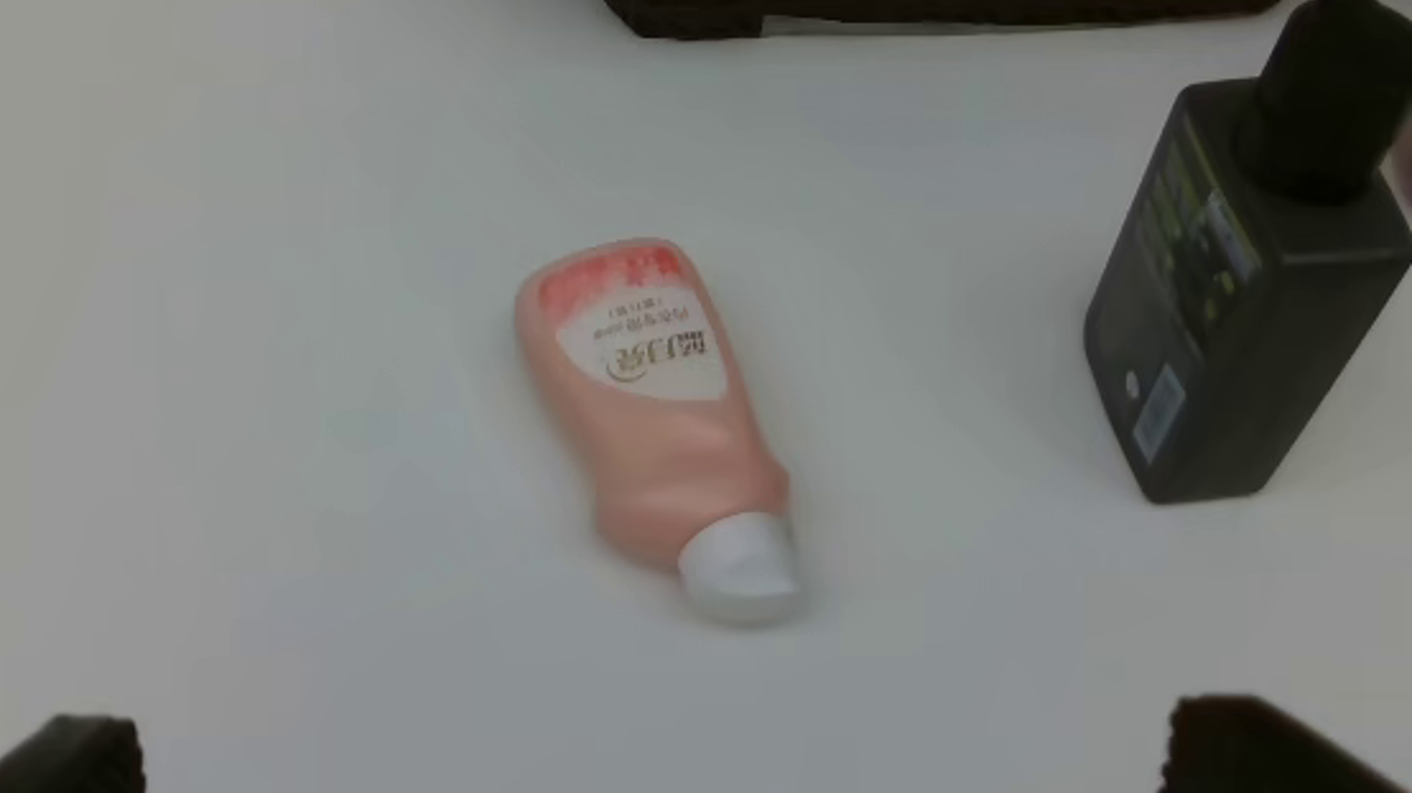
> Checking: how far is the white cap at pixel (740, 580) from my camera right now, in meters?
0.379 m.
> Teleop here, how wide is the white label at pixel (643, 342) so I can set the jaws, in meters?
0.042 m.
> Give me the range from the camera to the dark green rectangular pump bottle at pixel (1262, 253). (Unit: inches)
13.6 in.
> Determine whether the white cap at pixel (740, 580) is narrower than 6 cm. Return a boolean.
True
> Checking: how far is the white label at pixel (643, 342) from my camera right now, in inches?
16.3 in.
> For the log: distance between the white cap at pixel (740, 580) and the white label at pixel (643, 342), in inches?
2.8 in.
